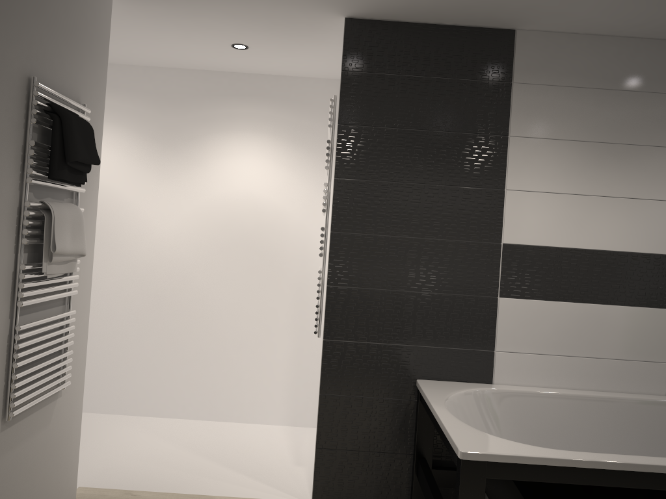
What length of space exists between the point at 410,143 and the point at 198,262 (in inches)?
76.1

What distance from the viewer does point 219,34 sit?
3410mm

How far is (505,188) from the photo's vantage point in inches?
118

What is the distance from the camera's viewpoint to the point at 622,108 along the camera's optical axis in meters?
3.00

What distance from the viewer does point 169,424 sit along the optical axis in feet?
13.2

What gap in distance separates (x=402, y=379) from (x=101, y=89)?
6.89 feet

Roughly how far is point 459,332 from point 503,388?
35cm

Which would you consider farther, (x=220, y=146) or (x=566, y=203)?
(x=220, y=146)

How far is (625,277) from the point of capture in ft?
9.81

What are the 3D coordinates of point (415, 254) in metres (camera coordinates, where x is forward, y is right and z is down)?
(2.99, 0.43, 0.12)

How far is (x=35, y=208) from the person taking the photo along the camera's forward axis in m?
2.27

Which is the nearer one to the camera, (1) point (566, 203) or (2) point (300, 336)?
(1) point (566, 203)

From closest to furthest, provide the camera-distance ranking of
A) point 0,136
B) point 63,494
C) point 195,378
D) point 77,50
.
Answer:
point 0,136 → point 77,50 → point 63,494 → point 195,378

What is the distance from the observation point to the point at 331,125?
3.06 metres

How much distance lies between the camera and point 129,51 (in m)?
3.85

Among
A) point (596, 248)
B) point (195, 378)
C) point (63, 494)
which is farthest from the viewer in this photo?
point (195, 378)

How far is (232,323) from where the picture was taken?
4.16 m

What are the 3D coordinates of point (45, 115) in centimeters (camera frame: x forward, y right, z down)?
(221, -111, -44)

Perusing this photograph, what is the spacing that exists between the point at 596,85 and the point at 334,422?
2.22 meters

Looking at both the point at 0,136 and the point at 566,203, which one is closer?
the point at 0,136

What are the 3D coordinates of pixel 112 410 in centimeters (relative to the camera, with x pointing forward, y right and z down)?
(416, -159, 130)

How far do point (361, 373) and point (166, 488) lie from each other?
1.20 metres

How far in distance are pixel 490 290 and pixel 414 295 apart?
392 mm
